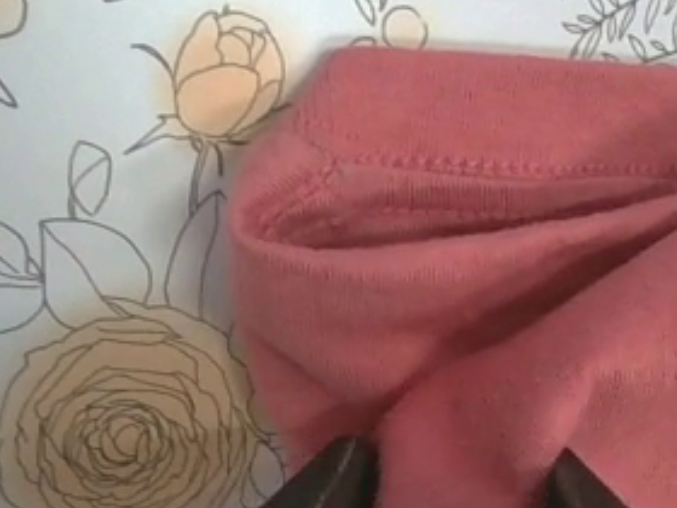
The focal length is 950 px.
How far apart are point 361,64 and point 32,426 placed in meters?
0.073

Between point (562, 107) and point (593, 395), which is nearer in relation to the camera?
point (593, 395)

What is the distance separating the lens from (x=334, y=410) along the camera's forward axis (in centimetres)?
14.8

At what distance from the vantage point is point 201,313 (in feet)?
0.493

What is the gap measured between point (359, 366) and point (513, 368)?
2.3 cm

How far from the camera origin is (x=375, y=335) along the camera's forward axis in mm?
141

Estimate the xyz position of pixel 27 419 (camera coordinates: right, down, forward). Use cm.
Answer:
(-4.5, 2.5, 14.4)

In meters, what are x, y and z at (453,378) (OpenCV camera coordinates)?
(0.018, 0.019, 0.143)

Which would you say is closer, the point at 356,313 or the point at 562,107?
the point at 356,313

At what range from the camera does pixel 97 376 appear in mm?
147

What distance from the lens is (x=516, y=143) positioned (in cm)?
15.7

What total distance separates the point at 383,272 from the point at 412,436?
25mm

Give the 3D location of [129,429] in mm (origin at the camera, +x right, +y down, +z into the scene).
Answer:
(-32, 27, 149)

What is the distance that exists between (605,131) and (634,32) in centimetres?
2.1

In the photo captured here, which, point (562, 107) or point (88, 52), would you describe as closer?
point (88, 52)

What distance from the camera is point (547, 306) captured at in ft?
0.492

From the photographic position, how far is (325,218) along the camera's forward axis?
14.4cm

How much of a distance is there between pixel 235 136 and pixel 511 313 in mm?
50

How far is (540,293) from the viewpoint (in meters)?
0.149

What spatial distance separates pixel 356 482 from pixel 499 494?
0.067 feet

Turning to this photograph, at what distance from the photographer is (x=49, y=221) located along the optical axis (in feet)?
0.462
